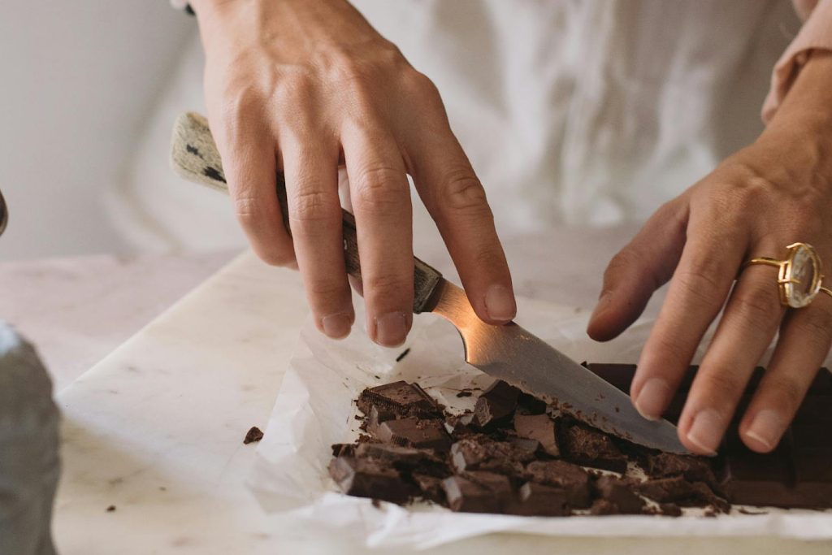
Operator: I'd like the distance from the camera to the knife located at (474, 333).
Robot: about 27.7 cm
